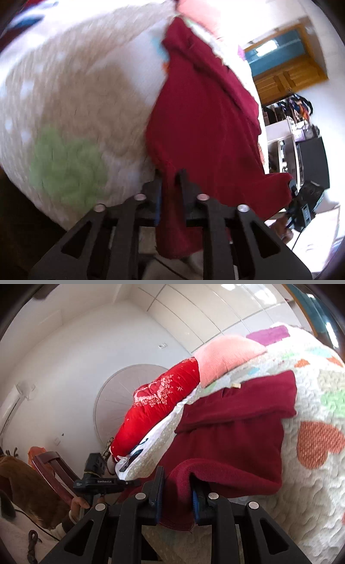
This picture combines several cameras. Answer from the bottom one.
Tell me the distance between the camera and the spot at [230, 362].
Options: 1140 mm | 534 mm
534 mm
Tell me the distance between the camera and the white wall at pixel [71, 374].
Options: 5475 mm | 556 mm | 2554 mm | 1192 mm
1192 mm
Tell me the distance between the camera and the spot at [273, 386].
Options: 224 mm | 388 mm | 129 mm
224 mm
Tell me the distance between the camera and the round pale panel at pixel [112, 404].
Options: 219 mm | 416 mm | 791 mm | 1504 mm
1504 mm
Tell me the distance between the camera and the spot at [255, 448].
Options: 363 mm | 49 mm | 95 mm | 186 mm
186 mm
Tell me the distance between the camera and the spot at [247, 406].
Options: 123 mm | 262 mm
262 mm
Find the depth of the spot at [171, 501].
Options: 64 mm | 94 mm | 139 mm
94 mm
